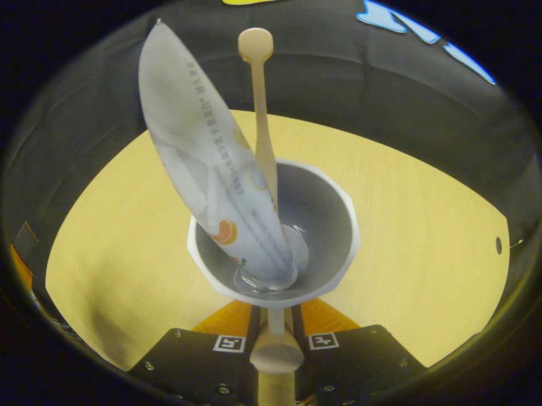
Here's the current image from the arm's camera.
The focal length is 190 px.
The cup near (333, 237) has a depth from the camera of 3.8 inches.
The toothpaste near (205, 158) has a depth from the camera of 1.9 inches.
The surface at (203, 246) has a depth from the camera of 3.0 inches.
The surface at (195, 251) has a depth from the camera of 2.7 inches.
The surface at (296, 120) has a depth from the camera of 14.1 inches.
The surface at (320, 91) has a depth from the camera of 14.5 inches.
